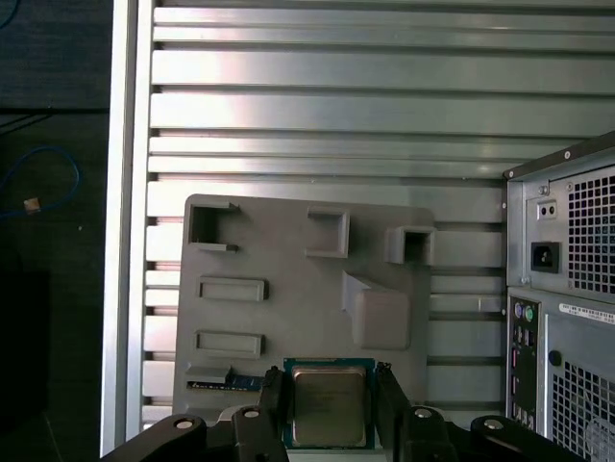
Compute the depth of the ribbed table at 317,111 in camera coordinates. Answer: 0.341 m.
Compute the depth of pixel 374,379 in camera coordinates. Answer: 0.153 m.
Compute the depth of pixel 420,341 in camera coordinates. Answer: 0.331 m.
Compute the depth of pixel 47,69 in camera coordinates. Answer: 1.222 m.
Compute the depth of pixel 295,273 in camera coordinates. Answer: 0.331 m.
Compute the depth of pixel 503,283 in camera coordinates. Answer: 0.338 m.
